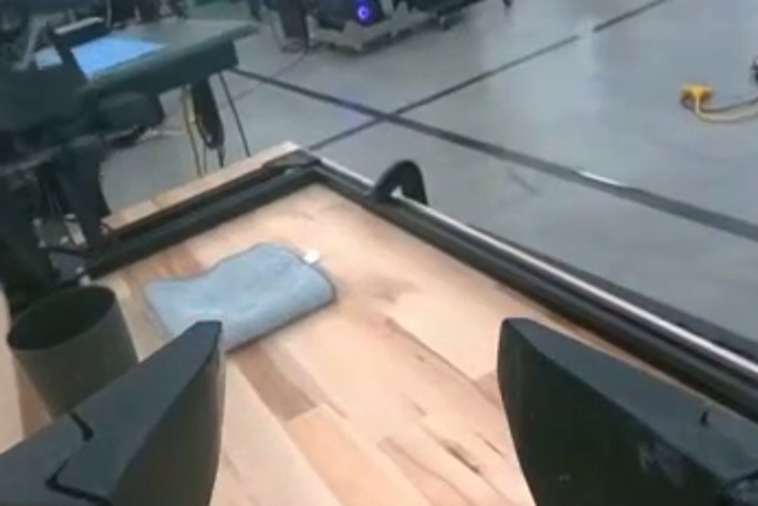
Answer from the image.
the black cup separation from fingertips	15 in.
